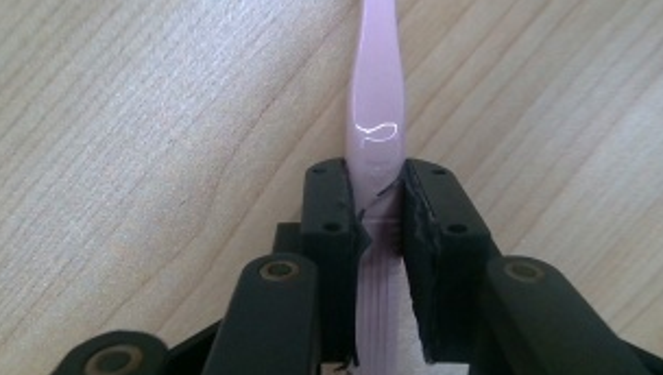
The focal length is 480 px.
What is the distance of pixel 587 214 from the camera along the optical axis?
0.134 meters

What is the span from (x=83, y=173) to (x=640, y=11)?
152 mm

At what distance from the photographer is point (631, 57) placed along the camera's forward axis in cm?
12.9

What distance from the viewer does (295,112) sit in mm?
123

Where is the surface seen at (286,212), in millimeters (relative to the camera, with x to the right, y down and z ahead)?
(-12, 7, 126)

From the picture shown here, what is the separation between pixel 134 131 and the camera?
0.394 ft

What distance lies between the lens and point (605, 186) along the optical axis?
13.3 centimetres

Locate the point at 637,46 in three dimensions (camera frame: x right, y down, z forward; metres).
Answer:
(0.084, -0.039, 0.128)

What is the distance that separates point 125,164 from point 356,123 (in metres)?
0.061

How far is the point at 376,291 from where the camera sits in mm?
110

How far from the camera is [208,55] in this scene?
119 mm

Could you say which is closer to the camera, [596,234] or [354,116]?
[354,116]

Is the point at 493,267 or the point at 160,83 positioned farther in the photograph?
the point at 160,83

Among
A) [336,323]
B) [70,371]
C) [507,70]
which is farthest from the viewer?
[507,70]

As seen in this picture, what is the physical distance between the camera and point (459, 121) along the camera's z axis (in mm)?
127

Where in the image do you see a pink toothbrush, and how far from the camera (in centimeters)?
(378, 129), 10.3 centimeters

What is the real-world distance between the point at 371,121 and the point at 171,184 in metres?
0.055

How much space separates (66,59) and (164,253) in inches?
2.08
